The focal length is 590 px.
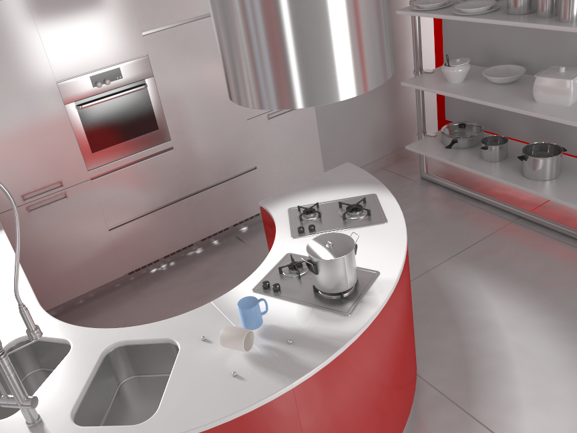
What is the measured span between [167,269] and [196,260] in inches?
8.5

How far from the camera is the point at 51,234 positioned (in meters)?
3.81

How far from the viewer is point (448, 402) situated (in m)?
2.92

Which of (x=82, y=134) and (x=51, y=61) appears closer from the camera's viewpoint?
(x=51, y=61)

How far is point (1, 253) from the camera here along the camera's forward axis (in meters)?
3.10

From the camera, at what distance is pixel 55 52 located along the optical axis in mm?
3449

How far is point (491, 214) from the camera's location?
4.32 meters

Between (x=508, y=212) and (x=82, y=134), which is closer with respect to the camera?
(x=82, y=134)

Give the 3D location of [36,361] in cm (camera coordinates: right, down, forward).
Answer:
(-107, 61, 250)

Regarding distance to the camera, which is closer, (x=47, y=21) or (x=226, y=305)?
(x=226, y=305)

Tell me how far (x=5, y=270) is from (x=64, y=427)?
126 centimetres

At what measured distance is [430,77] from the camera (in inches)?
170

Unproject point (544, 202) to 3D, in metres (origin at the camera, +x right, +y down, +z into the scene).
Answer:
(1.85, -0.10, 4.33)

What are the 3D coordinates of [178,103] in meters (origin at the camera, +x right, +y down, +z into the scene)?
(-0.74, -0.77, 3.99)

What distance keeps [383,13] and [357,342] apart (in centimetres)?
116

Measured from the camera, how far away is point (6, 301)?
8.84ft

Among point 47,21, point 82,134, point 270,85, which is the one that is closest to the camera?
point 270,85

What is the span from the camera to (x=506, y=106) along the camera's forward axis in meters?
3.61

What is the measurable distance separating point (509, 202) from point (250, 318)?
2.88 m

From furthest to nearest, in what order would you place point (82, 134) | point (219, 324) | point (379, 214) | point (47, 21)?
point (82, 134) > point (47, 21) > point (379, 214) > point (219, 324)

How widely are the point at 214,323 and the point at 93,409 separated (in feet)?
1.75

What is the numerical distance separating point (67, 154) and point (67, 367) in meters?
1.84

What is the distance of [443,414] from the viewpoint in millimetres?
2863
